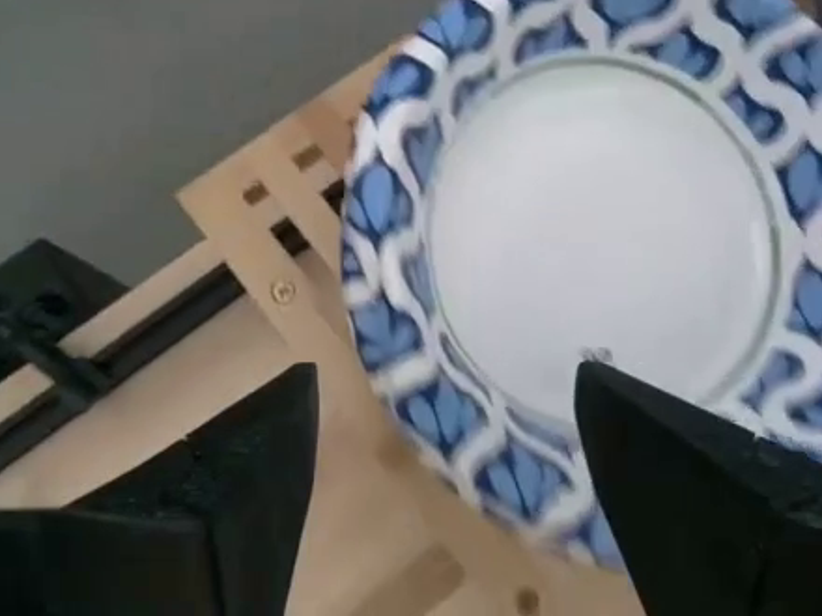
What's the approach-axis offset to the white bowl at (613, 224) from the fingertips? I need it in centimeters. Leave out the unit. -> 12.7
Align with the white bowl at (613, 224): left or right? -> right
